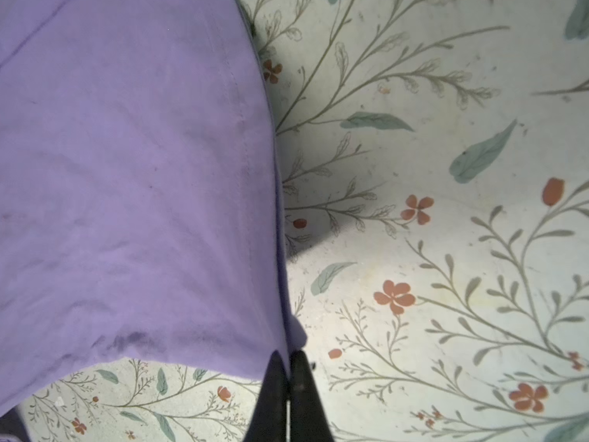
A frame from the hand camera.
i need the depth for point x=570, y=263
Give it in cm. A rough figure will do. 12
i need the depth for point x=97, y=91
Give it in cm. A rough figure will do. 16
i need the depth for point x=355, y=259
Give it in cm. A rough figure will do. 15
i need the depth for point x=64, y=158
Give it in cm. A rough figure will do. 18
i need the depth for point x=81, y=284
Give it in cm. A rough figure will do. 20
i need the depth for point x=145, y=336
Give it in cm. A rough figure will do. 20
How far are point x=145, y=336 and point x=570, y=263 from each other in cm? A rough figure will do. 26
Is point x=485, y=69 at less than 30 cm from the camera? Yes.
